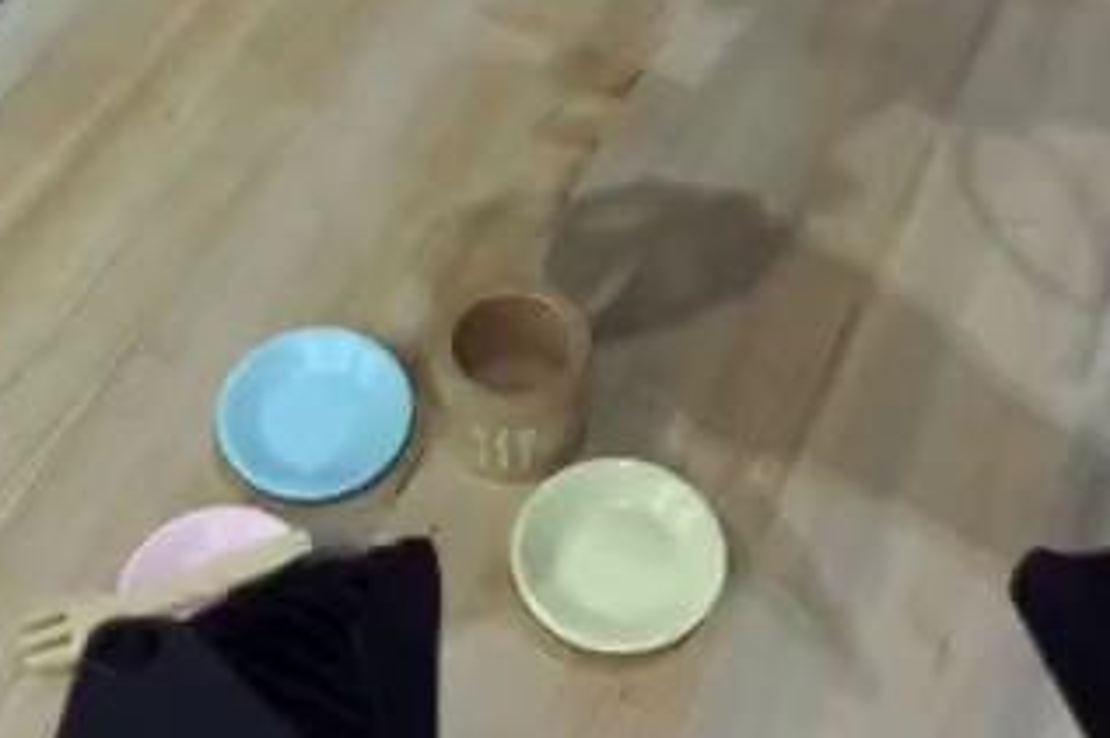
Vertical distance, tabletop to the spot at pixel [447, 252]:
0 centimeters
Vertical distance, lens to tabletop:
45 centimeters
